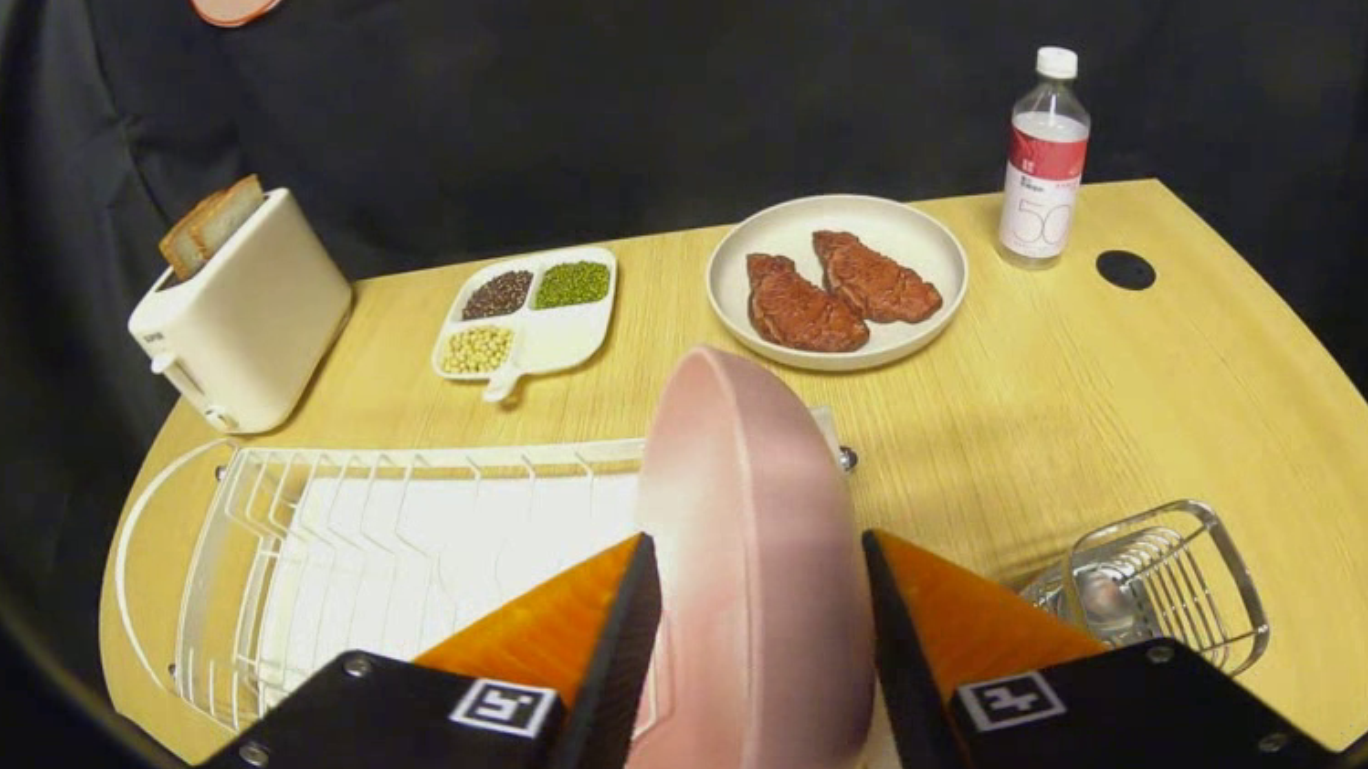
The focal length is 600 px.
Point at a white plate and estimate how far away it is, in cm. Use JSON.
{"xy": [894, 225], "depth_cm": 49.3}
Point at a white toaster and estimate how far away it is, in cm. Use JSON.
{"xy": [269, 316], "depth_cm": 38.7}
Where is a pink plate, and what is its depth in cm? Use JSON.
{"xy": [757, 700], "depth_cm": 7.2}
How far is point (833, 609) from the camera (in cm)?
8.9
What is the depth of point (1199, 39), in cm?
44.9
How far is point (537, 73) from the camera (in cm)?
51.6
